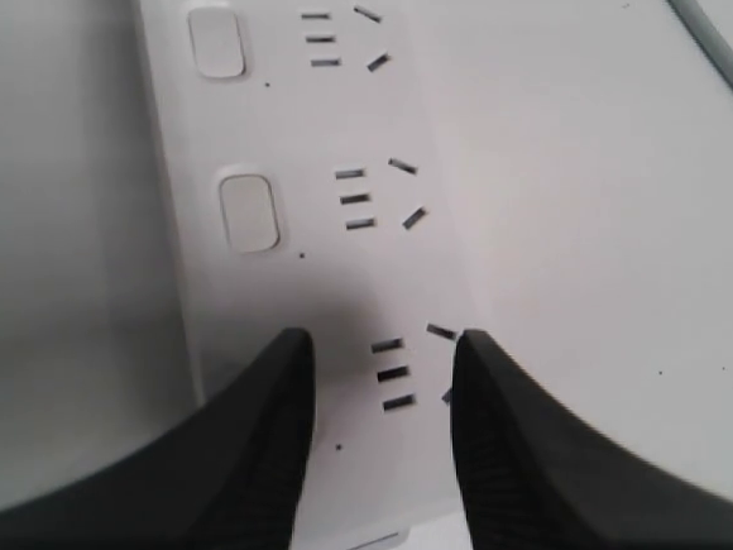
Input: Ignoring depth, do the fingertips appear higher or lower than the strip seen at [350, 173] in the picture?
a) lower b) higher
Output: a
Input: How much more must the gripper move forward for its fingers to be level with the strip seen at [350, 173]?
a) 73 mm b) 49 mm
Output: b
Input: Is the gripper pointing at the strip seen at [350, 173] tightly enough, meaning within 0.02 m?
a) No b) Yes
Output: a
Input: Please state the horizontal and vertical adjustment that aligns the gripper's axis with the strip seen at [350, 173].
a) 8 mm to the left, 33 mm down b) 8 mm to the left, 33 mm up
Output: b
